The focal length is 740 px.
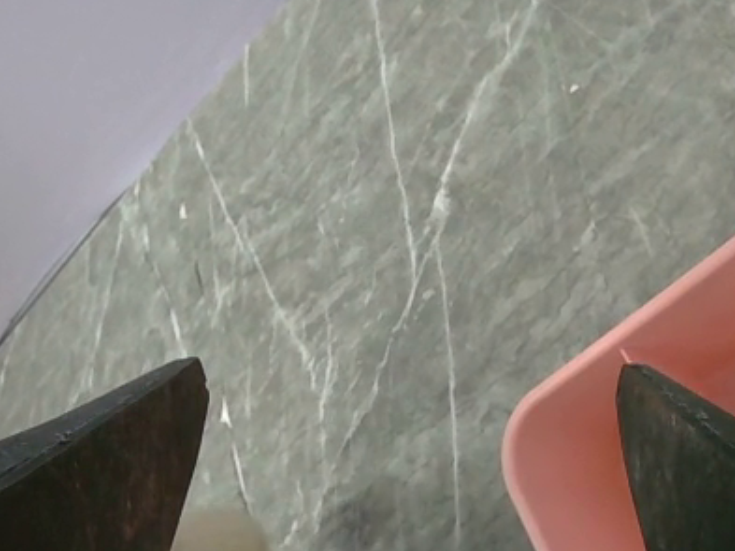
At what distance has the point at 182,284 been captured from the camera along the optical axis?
629mm

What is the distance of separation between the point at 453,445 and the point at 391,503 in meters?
0.055

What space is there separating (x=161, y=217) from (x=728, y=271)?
1.768ft

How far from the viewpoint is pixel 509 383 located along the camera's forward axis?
378mm

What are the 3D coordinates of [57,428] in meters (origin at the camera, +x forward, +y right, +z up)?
(0.108, -0.044, -0.022)

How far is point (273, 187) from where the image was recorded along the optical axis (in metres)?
0.565

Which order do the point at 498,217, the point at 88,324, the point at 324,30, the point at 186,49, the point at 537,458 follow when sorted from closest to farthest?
1. the point at 537,458
2. the point at 498,217
3. the point at 324,30
4. the point at 186,49
5. the point at 88,324

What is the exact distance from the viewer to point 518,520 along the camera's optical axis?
0.357 m

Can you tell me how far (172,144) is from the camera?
69.2cm

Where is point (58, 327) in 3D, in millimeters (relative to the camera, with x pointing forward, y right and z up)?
(781, -315, -54)

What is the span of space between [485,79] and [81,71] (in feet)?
1.210

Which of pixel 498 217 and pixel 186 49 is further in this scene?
pixel 186 49

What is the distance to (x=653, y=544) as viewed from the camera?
0.397 ft

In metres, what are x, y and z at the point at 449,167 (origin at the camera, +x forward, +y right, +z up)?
(0.441, 0.050, 0.065)

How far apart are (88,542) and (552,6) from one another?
15.29 inches

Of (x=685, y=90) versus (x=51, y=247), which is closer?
(x=685, y=90)

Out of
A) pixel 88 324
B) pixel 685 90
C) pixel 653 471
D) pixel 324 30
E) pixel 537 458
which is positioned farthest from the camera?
pixel 88 324

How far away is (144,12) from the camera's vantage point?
603 mm

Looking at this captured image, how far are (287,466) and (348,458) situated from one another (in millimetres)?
58

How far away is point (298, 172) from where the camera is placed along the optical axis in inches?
21.52

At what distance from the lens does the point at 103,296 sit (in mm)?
727

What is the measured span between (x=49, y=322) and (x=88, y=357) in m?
0.114

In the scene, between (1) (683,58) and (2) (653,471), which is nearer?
(2) (653,471)
